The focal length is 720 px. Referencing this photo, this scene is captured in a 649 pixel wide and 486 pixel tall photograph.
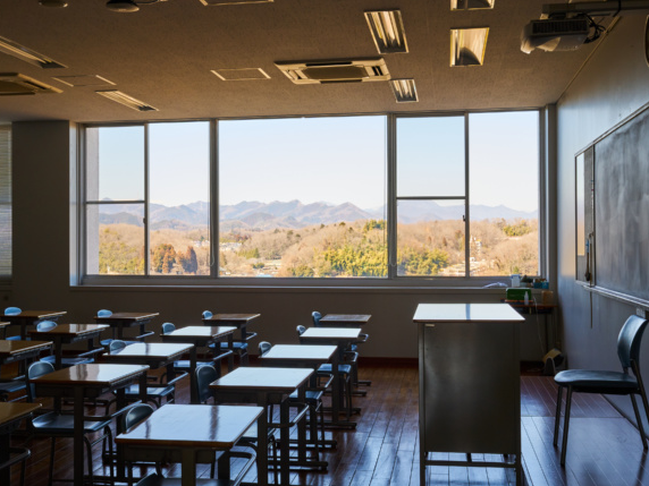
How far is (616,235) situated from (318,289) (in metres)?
4.90

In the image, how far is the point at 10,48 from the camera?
21.3 ft

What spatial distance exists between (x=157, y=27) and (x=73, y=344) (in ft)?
20.7

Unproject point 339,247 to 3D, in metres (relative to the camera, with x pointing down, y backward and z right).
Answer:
(0.06, -10.42, 0.22)

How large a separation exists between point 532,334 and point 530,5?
5127 millimetres

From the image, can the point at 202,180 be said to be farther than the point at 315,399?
Yes

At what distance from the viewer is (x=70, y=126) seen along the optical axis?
10.6m

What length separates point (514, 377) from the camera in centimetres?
441

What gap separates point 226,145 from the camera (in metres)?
10.7

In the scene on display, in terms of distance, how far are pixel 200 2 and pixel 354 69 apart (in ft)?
8.01

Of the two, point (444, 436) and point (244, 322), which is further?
point (244, 322)

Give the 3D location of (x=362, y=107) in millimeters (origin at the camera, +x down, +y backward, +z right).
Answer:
(-1830, -9723, 508)

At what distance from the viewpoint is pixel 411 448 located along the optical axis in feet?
19.2

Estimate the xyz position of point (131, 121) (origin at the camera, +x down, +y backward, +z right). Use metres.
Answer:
(-1.83, -10.76, -2.92)

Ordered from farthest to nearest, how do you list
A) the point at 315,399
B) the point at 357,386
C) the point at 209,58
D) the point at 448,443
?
the point at 357,386 → the point at 209,58 → the point at 315,399 → the point at 448,443

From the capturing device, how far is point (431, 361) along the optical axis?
450cm

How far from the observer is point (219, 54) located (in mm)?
6839

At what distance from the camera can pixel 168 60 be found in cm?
701

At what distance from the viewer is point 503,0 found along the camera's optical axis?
215 inches

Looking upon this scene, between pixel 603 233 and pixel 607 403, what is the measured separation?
1.52 m

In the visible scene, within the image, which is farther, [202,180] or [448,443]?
[202,180]

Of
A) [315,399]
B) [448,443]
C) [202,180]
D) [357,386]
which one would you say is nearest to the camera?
[448,443]

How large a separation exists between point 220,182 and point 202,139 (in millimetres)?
705
